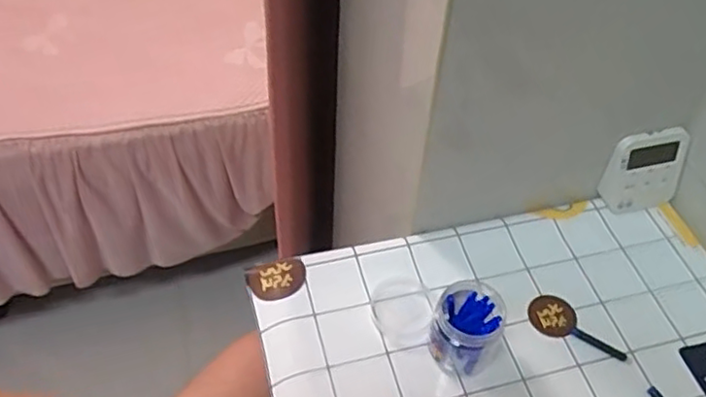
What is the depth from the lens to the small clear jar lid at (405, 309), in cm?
54.6
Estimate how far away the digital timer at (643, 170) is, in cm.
61.3
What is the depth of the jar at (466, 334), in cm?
50.2
